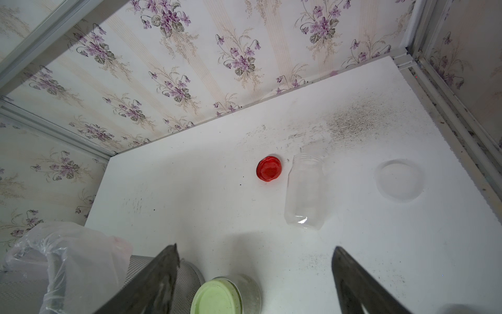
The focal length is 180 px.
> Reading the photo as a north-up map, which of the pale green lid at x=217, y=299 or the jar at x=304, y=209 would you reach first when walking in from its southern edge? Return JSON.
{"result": "the pale green lid"}
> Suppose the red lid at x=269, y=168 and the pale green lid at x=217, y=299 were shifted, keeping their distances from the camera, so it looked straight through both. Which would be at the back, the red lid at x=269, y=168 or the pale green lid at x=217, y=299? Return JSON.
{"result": "the red lid"}
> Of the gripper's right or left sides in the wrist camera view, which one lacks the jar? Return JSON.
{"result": "left"}
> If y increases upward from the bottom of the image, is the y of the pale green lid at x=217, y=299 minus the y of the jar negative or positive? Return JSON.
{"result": "negative"}
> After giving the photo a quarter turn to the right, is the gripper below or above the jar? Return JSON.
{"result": "above"}
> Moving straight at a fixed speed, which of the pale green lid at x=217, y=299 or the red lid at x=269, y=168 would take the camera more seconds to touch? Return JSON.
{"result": "the red lid"}
